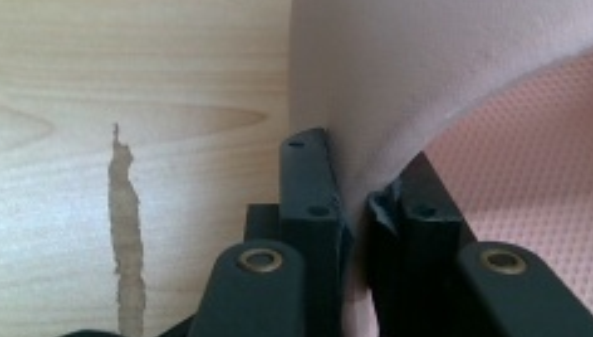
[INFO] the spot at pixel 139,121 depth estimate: 18.5 centimeters.
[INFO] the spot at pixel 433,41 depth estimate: 8.3 centimeters.
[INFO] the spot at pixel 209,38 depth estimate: 20.2 centimeters.
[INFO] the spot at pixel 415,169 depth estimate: 9.5 centimeters.
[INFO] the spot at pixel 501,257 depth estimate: 7.6 centimeters.
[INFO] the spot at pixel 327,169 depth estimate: 9.3 centimeters.
